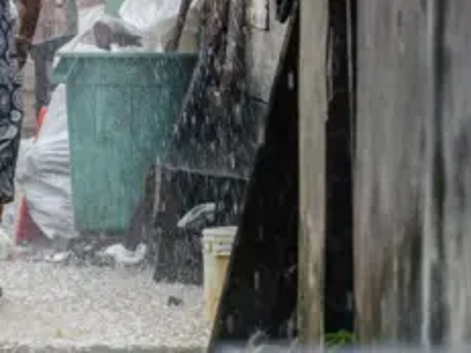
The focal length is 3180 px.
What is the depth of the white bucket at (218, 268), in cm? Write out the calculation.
Edge pixels: (230, 225), (208, 323)
Actual span: about 40.2 cm
Apparent span = sqrt((230 - 208)^2 + (323 - 225)^2) = 100 px
Depth = focal length * actual span / apparent span = 3180 * 40.2 / 100 = 1278.4 cm
